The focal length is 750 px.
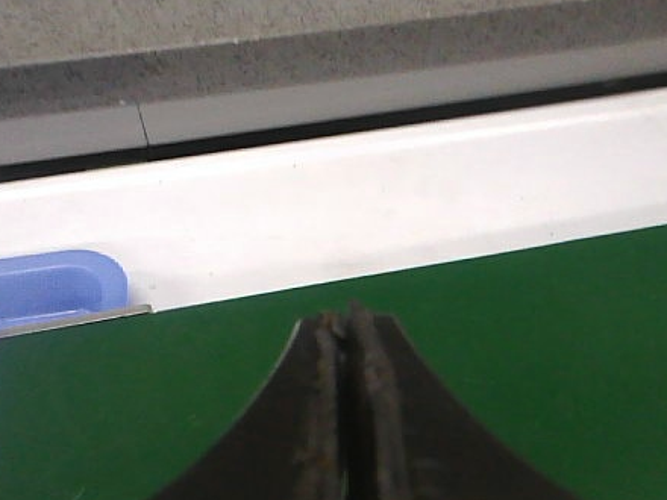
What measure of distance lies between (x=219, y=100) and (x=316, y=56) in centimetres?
7.1

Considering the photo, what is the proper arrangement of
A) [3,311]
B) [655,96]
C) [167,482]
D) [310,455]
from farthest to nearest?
[655,96] > [3,311] > [167,482] > [310,455]

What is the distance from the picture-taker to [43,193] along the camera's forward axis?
500 mm

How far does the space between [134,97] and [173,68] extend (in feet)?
0.112

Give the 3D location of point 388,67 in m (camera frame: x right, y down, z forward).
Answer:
(0.037, -0.122, 0.493)

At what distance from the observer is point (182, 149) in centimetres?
52.4

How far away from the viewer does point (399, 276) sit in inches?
14.38

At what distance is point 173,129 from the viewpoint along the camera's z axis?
505mm

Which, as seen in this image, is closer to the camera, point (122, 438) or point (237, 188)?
point (122, 438)

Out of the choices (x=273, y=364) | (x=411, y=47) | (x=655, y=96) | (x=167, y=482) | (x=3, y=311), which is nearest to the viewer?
(x=167, y=482)

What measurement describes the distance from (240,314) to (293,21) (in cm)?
21.0

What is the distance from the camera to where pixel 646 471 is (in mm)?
305

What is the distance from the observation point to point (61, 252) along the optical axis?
428mm

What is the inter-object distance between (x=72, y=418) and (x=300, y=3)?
29.3 cm

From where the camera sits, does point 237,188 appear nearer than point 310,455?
No

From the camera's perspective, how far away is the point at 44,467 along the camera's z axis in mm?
310

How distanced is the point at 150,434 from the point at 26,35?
277mm

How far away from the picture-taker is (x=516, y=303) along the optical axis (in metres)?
0.355

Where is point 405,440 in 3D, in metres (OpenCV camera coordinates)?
(0.007, 0.019, 0.077)

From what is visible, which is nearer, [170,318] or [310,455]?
[310,455]

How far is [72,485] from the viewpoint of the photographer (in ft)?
1.001

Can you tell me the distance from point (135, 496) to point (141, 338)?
7.2 centimetres

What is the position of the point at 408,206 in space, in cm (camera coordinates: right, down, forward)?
(4.9, -2.8, 48.5)
